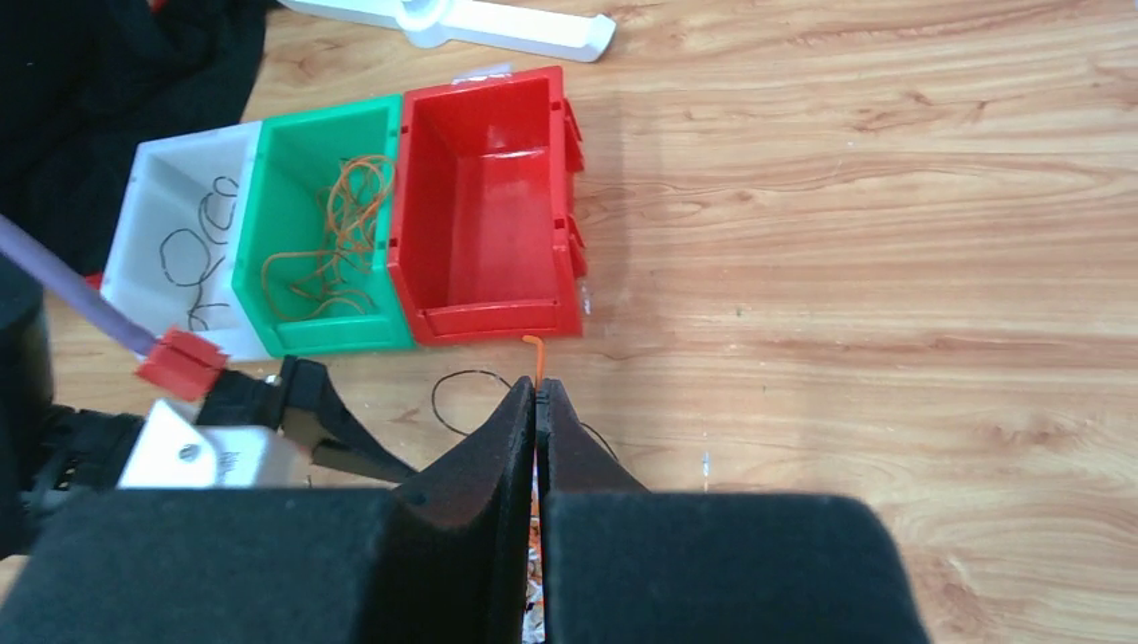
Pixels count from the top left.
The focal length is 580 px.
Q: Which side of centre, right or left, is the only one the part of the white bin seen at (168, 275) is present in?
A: left
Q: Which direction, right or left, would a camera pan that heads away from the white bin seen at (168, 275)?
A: right
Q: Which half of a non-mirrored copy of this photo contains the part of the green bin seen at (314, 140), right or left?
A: left
